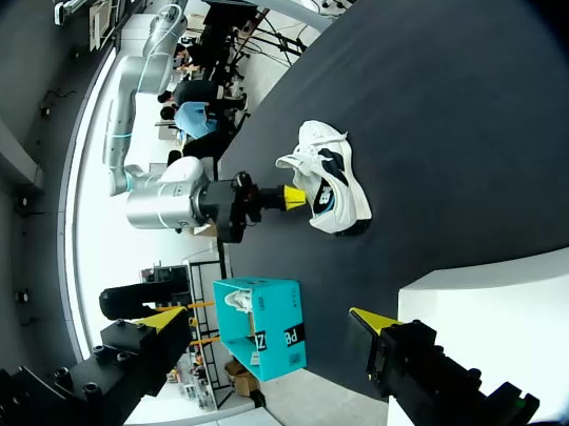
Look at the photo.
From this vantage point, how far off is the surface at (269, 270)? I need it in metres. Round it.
0.77 m from the camera.

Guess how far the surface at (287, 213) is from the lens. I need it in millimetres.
The depth is 680 mm.

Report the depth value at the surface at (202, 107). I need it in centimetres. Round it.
Maybe 248 cm.

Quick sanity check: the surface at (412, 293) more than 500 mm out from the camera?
no

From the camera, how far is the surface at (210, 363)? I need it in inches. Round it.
About 114 in.

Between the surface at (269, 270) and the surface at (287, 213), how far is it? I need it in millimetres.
It's about 235 mm.

